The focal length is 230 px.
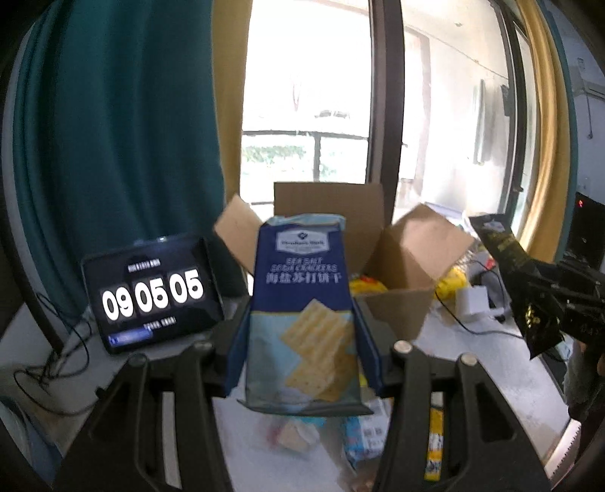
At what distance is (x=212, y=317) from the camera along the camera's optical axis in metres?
0.386

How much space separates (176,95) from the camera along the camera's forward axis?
9.67 inches

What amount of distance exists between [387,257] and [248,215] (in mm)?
323

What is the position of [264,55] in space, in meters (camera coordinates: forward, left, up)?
(1.310, 0.270, 1.443)

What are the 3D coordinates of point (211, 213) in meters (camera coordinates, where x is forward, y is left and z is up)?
(0.367, 0.149, 0.053)

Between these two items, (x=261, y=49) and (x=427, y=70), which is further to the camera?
(x=427, y=70)

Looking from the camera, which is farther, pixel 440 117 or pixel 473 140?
pixel 440 117

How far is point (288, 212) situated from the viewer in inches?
20.16

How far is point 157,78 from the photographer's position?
0.222 m

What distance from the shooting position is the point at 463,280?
17.64 inches

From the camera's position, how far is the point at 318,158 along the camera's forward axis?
1.925 metres

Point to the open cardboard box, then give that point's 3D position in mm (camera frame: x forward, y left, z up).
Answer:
[393,298], at (323, -140, -81)

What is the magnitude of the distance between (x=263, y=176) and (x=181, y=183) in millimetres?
1612

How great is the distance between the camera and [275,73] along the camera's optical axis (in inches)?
56.19

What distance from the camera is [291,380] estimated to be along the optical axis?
0.282ft

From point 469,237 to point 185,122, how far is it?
507 millimetres

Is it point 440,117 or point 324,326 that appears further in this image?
point 440,117

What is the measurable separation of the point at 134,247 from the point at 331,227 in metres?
0.354
